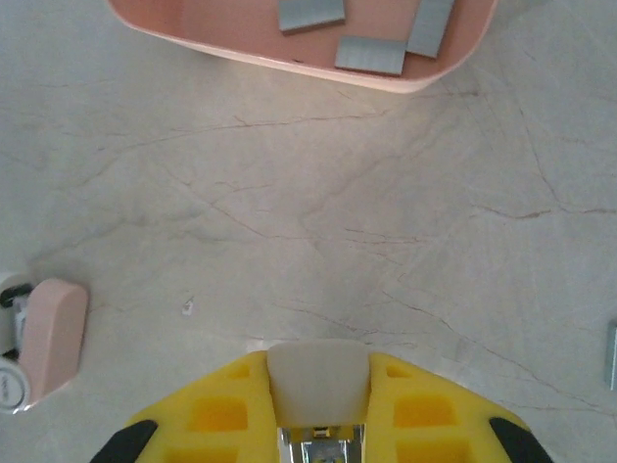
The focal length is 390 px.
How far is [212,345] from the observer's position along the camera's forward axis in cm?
18.9

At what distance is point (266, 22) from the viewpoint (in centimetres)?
16.3

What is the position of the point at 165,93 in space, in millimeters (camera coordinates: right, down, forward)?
(-67, -64, 178)

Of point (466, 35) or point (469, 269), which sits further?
point (469, 269)

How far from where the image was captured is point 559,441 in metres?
0.16

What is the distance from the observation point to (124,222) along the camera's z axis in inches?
7.48

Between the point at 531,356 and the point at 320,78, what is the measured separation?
14.7 cm

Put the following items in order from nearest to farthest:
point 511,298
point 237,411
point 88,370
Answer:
point 237,411 < point 511,298 < point 88,370

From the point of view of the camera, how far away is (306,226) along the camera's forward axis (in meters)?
0.17

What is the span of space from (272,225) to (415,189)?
64 mm

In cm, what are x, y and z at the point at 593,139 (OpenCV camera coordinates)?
(10.9, -3.5, 14.7)

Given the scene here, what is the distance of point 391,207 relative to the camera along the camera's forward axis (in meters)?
0.16

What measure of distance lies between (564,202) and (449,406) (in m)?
0.12

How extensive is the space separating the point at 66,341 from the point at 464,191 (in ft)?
0.66

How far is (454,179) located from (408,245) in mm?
33

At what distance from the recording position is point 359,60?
0.500ft

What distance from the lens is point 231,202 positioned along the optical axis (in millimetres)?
178

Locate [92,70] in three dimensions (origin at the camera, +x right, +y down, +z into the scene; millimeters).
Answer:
(-104, -77, 183)

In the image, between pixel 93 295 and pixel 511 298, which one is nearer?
pixel 511 298

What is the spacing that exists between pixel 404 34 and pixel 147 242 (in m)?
0.15

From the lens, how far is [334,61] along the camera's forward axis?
0.521 ft

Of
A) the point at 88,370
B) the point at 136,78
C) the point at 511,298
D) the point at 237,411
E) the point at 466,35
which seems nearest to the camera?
the point at 237,411

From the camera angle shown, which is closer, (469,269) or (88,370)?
(469,269)
